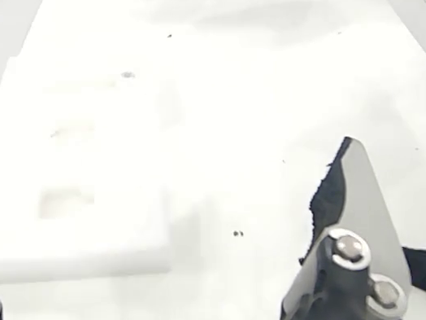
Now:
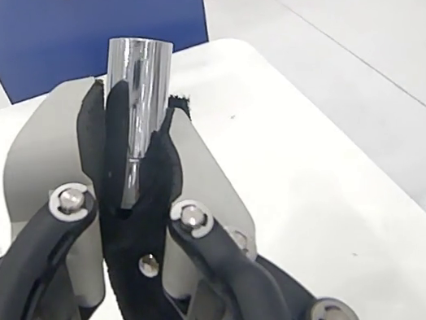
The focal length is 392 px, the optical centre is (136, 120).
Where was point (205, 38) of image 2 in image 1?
out of view
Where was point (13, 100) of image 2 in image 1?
out of view
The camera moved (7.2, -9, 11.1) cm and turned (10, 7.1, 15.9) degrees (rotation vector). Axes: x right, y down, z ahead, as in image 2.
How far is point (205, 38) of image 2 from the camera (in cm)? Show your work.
Match in image 1: out of view, so can't triangulate
Depth by eye ≈ 72.7 cm
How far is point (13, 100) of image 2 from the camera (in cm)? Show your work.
Match in image 1: out of view, so can't triangulate
Depth by eye ≈ 76.3 cm
